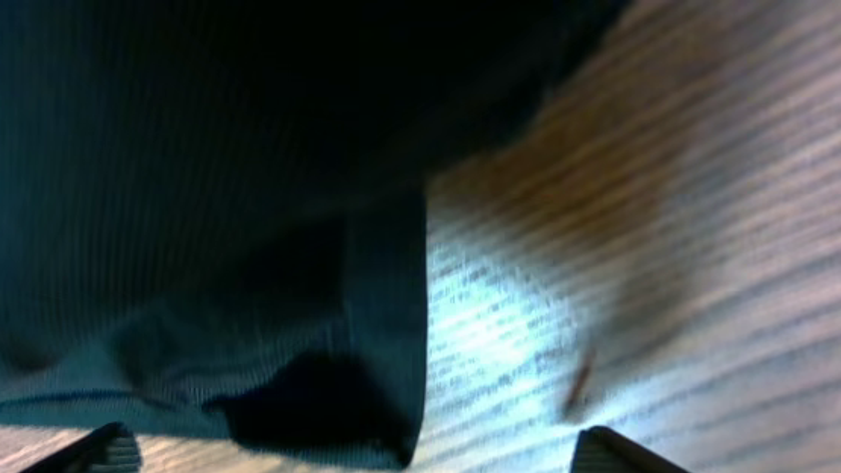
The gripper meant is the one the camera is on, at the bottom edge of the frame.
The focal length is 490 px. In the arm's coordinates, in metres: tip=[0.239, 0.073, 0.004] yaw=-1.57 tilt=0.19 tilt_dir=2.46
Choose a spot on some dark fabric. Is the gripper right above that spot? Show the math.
Dark fabric: pixel (155, 159)
Spot straight below the gripper: (359, 412)
Gap right in the image ≈ -0.033 m
Gap up in the image ≈ 0.054 m
Image right, in the arm's axes = (cos(yaw), sin(yaw)) = (cos(-1.57), sin(-1.57)) = (0.001, -1.000)
Image up, in the arm's axes = (-sin(yaw), cos(yaw)) = (1.000, 0.001)
Move = gap right · image right + gap up · image up = -0.033 · (0.001, -1.000) + 0.054 · (1.000, 0.001) = (0.054, 0.033) m
New position = tip + move = (0.239, 0.073) + (0.054, 0.033) = (0.293, 0.106) m
Length of the move = √(0.054² + 0.033²) = 0.063 m
Lined up (within 0.02 m)? 0.063 ≥ 0.02, so no
